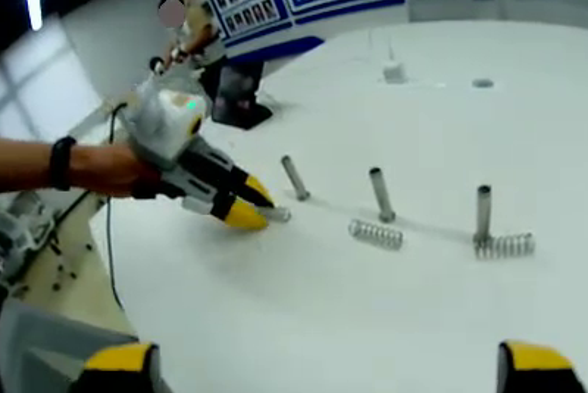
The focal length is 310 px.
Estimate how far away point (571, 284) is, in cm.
17.9
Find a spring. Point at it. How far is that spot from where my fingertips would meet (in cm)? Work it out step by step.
Where the fingertips would meet: at (338, 344), depth ≈ 12.5 cm
Spring: at (381, 236), depth ≈ 28.2 cm
Forward = object depth - fingertip depth = 28.2 - 12.5 = 15.7 cm
Right of the fingertips ≈ 4.4 cm
Down from the fingertips ≈ -3.1 cm
Straight-line distance = √(forward² + right² + down²) = √(15.7² + 4.4² + (-3.1)²) = 16.6 cm
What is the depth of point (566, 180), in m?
0.250
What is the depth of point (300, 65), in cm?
90.2
